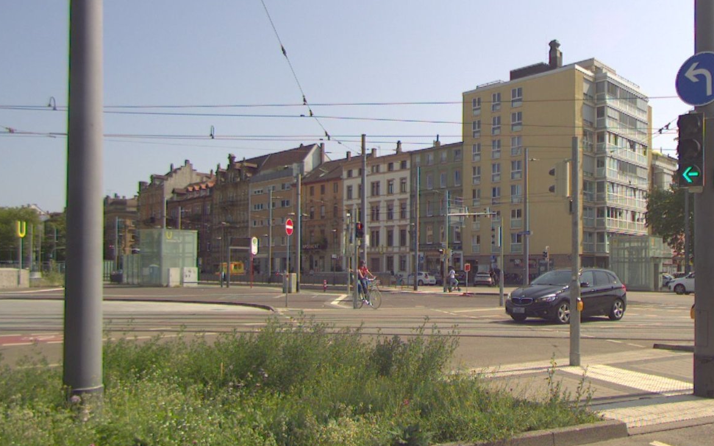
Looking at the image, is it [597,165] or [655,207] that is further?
[597,165]

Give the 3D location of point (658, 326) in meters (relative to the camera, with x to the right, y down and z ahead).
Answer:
(7.39, 2.44, 13.83)

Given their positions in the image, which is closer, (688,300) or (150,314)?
(688,300)

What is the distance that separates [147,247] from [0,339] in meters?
37.2

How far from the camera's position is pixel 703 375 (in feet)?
20.9

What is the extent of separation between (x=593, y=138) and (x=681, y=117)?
63757 mm

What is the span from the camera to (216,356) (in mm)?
6714

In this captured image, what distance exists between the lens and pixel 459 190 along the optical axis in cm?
7407

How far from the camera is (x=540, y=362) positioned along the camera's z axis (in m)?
8.82

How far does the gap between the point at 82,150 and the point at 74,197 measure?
0.39m

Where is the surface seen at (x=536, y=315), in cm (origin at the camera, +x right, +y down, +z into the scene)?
(545, 267, 1751)

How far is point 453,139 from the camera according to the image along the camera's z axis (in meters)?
74.5

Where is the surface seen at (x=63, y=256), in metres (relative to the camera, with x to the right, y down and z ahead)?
(-2.41, 0.28, 5.35)

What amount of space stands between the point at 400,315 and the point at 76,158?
1309 centimetres

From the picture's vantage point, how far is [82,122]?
546 cm

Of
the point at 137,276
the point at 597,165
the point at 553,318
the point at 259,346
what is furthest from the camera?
the point at 597,165

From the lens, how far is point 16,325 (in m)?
15.4

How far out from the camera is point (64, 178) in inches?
212

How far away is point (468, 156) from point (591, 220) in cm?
1686

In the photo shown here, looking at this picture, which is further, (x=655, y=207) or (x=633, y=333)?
(x=655, y=207)

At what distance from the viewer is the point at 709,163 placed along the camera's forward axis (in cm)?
644

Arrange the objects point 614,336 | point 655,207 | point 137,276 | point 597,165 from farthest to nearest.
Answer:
point 597,165
point 655,207
point 137,276
point 614,336

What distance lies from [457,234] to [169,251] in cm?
3737
